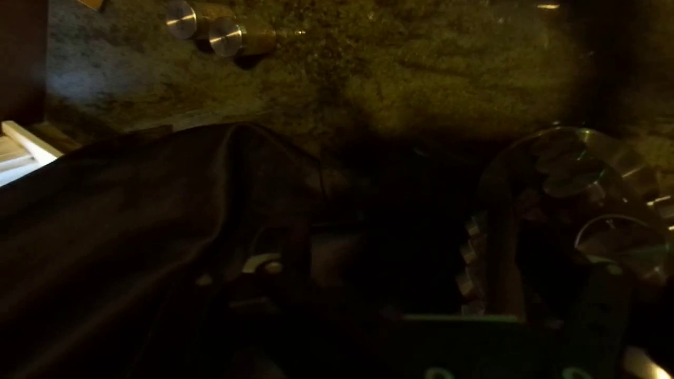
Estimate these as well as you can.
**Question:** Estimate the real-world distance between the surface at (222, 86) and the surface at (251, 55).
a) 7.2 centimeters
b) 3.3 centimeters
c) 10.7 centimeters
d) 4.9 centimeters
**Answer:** a)

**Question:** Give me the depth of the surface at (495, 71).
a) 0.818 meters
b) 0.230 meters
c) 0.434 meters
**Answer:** c)

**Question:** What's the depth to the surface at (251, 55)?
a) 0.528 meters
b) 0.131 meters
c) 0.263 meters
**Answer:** a)

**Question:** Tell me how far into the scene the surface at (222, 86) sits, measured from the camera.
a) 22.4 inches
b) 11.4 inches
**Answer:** a)

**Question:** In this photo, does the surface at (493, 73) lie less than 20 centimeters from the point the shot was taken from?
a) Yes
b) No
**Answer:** b)

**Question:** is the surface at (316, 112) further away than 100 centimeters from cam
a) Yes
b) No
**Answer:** b)

